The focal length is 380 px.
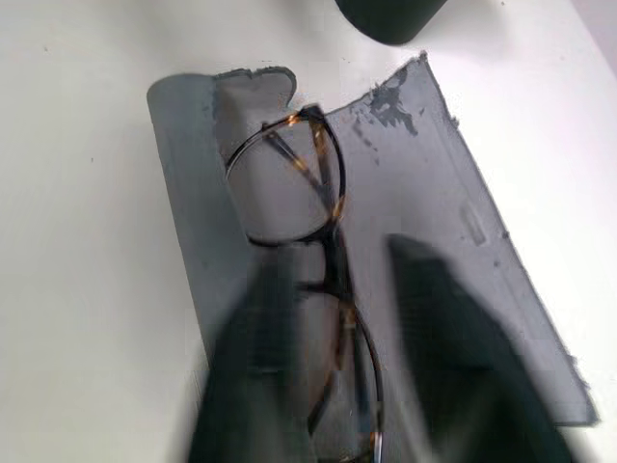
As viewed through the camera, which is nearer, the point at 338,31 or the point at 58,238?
the point at 58,238

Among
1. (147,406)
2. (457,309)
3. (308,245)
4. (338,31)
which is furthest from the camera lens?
(338,31)

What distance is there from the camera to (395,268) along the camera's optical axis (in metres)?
0.09

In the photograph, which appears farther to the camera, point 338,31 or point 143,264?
point 338,31

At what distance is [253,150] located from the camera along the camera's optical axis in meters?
0.15

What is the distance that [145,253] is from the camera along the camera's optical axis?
0.13 meters

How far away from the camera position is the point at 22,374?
0.349ft

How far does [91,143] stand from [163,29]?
0.220 feet

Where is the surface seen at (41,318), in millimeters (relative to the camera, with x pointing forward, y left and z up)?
(113, 78, -26)

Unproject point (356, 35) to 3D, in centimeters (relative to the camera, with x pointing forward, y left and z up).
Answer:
(22.3, -3.1, 11.6)

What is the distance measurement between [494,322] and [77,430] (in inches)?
4.42

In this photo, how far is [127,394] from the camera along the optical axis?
113 mm

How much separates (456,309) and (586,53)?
406 millimetres

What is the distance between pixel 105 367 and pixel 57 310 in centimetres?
2.3

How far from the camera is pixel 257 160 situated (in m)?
0.15

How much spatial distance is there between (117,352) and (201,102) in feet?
0.28

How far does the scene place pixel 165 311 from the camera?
0.12m

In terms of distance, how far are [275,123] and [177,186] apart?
5.6 cm

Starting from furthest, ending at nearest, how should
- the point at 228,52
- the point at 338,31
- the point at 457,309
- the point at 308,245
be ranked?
the point at 338,31
the point at 228,52
the point at 308,245
the point at 457,309

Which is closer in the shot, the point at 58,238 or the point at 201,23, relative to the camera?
the point at 58,238

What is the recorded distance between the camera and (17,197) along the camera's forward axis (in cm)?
12.4

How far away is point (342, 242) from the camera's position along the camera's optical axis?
14.7 cm

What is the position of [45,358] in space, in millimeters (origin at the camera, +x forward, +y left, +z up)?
(110, 75, -37)
